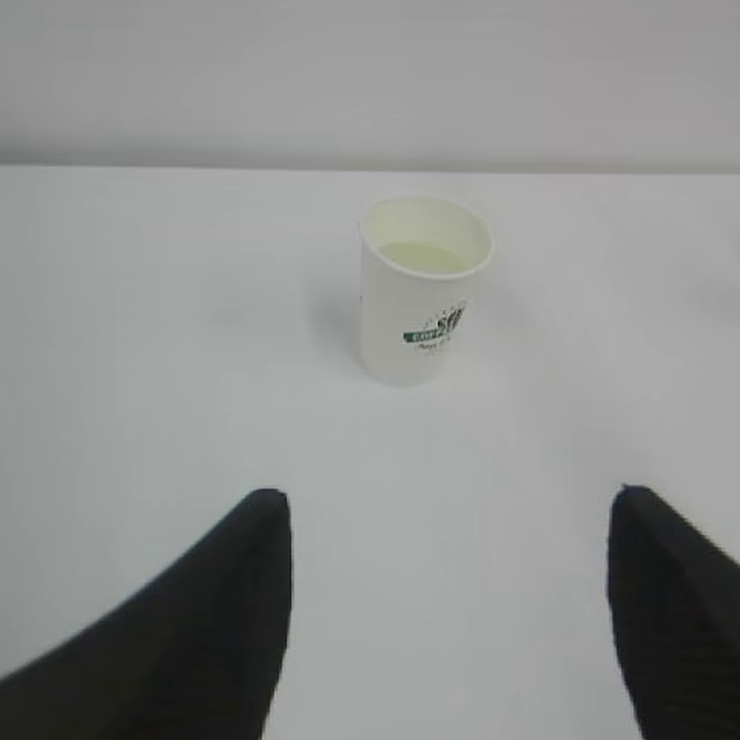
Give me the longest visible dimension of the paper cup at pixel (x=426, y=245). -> 12.4 centimetres
